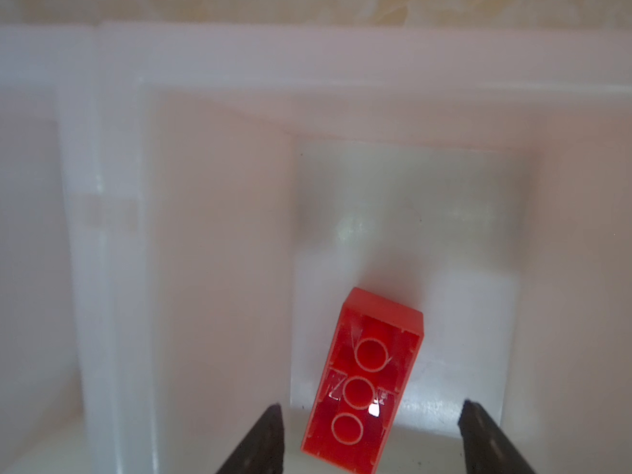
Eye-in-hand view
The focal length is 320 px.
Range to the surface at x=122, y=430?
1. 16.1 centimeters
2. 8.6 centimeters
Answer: 2. 8.6 centimeters
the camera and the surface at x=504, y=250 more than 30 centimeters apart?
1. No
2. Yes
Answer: 1. No
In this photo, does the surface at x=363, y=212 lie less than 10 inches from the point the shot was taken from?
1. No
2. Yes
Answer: 2. Yes
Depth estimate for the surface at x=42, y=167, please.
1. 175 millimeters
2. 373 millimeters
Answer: 1. 175 millimeters
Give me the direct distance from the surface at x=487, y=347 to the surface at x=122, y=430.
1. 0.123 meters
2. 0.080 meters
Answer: 1. 0.123 meters
